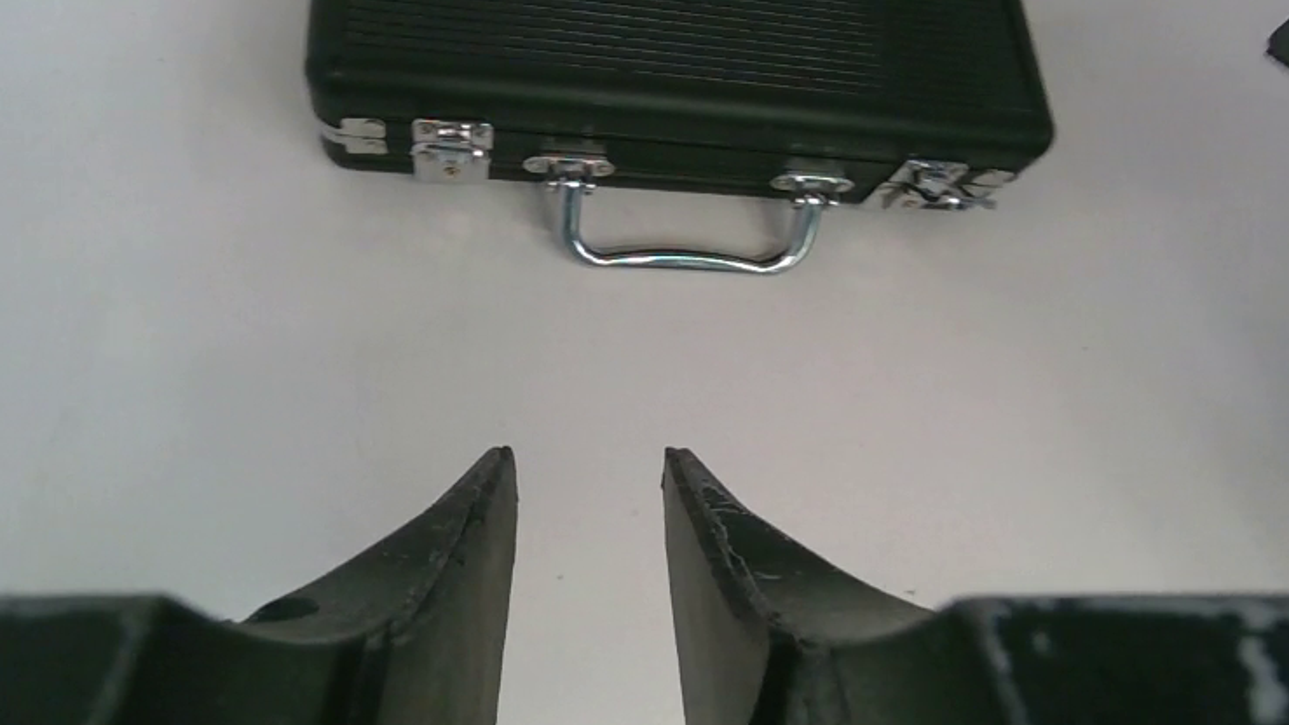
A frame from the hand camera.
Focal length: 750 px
How wide must the gripper open to fit around the silver latch at (452, 143)? Roughly 3.0 cm.
How far does the silver latch at (452, 143) sit from the chrome handle at (569, 173)? Roughly 4.8 cm.
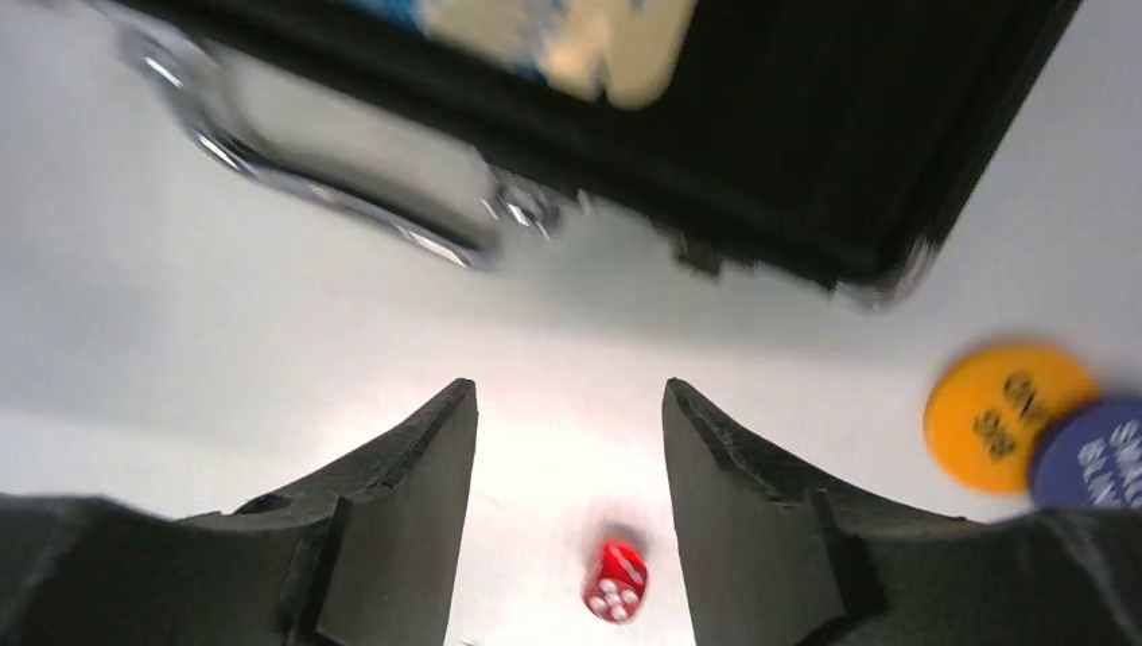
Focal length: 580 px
How wide must the gripper open to fit around the yellow button? Roughly 3.2 cm.
How far does the yellow button at (1021, 384) sit from the silver handle at (191, 90)? Roughly 26.3 cm.
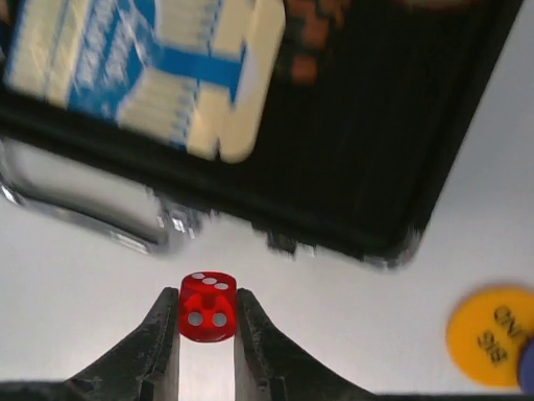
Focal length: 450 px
How far does the yellow button at (498, 319) sit from the handle at (163, 240)? Roughly 16.1 cm.
